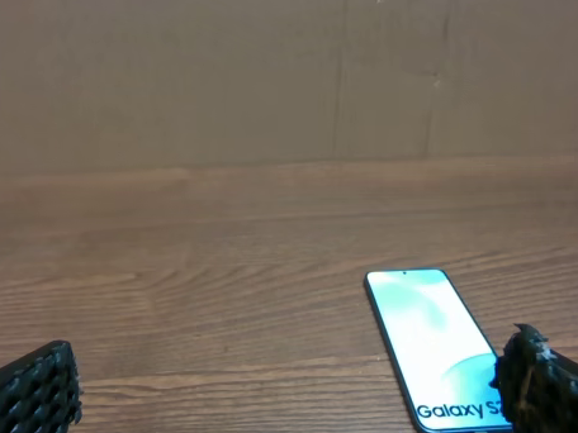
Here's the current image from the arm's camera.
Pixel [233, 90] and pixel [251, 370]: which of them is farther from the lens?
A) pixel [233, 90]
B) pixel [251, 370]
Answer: A)
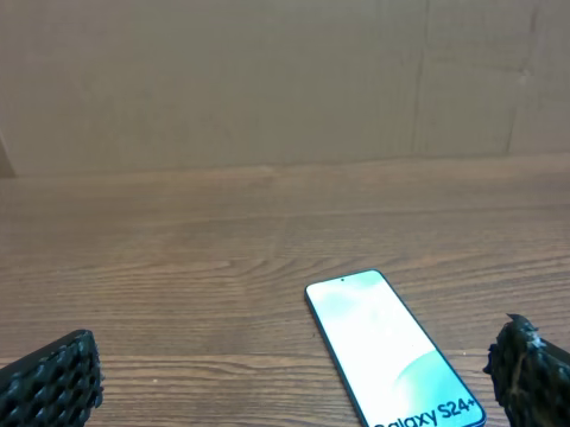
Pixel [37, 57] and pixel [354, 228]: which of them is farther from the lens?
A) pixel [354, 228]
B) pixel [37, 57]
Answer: B)
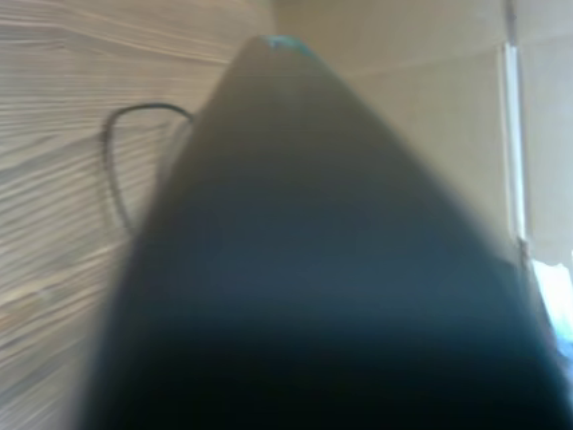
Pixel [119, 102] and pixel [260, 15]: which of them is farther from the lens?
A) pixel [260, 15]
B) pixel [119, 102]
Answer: A)
